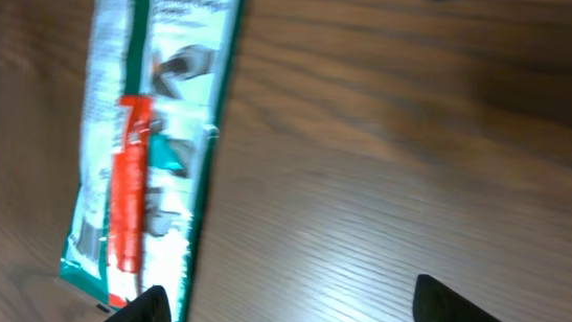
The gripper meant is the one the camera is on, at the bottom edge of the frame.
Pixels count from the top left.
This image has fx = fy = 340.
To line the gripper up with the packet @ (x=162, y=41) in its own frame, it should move 8 centimeters left and 7 centimeters up.
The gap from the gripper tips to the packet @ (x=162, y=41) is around 19 centimeters.
